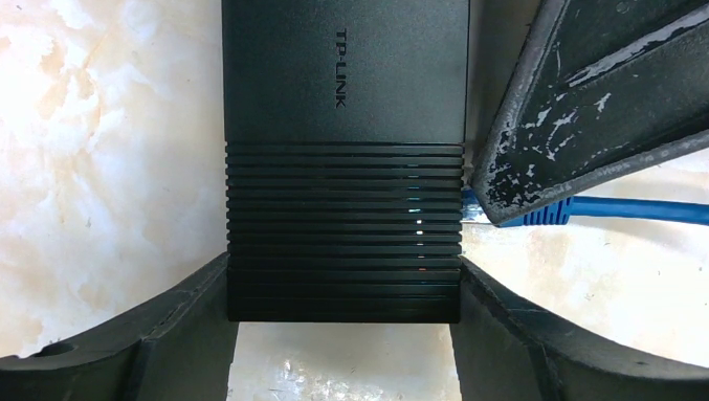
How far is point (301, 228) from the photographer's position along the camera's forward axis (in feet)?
0.403

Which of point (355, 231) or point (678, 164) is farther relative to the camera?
point (678, 164)

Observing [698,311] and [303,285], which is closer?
[303,285]

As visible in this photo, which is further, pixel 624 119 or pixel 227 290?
pixel 227 290

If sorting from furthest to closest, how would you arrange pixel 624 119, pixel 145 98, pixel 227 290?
pixel 145 98 > pixel 227 290 > pixel 624 119

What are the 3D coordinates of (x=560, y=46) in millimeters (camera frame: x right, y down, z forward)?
(45, -34, 100)

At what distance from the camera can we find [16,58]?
0.140 meters

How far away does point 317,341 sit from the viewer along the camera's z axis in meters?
0.156

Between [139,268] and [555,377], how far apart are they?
131 mm

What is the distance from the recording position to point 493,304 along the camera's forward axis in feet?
0.334

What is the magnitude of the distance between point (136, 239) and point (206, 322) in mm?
61

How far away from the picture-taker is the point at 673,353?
6.45 inches

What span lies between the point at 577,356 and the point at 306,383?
0.109 meters

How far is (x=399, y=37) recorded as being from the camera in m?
0.118

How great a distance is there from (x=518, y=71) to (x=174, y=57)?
10.4 cm

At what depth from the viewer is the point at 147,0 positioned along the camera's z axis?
0.140 m

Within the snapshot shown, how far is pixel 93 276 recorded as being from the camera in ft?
0.491

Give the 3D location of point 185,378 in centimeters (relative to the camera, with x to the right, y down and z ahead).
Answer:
(-3.5, 3.7, 9.1)

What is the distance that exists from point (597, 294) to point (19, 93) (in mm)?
205

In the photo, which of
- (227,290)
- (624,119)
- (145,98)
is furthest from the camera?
(145,98)

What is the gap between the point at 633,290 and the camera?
0.160m

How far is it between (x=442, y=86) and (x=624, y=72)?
0.041 m

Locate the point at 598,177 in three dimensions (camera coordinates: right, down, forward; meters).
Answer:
(0.055, -0.005, 0.104)
